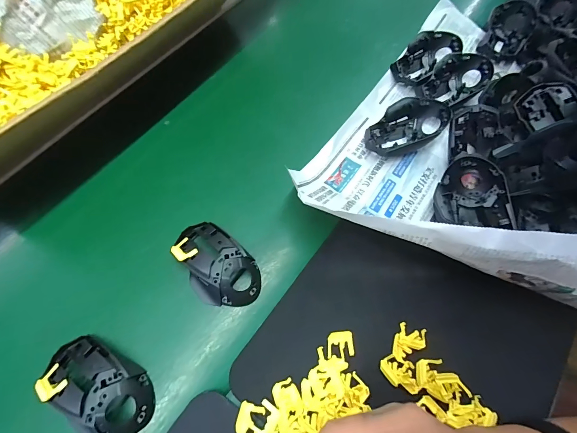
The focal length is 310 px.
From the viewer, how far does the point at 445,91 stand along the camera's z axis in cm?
48.7

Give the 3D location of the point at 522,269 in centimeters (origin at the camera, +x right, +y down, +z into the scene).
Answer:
(24.1, 5.4, 32.1)

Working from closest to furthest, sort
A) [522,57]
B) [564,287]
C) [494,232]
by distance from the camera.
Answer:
[494,232] < [564,287] < [522,57]

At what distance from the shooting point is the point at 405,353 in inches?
13.37

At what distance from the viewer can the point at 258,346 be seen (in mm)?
341

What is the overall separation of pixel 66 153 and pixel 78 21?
0.189 metres

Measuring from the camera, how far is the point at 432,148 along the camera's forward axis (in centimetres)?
44.7

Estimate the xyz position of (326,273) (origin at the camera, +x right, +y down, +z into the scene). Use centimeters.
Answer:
(4.6, 6.9, 37.4)

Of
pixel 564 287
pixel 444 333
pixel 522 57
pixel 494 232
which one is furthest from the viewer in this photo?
pixel 522 57

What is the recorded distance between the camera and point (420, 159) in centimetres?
44.0

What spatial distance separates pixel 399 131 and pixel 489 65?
171 millimetres

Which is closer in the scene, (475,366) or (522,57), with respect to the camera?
(475,366)

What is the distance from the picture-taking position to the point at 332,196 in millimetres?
378

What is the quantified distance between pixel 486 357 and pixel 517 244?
0.645 ft

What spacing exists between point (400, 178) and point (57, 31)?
51.4 cm

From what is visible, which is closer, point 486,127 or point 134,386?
point 134,386

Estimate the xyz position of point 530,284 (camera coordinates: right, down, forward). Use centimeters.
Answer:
(26.2, 7.3, 33.7)

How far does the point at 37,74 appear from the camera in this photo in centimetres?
38.3

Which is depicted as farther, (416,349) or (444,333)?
(444,333)

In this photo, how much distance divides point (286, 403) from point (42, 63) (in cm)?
50.1

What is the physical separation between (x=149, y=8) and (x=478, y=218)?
537mm

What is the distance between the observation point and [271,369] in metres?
0.330

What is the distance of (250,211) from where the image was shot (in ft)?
1.435
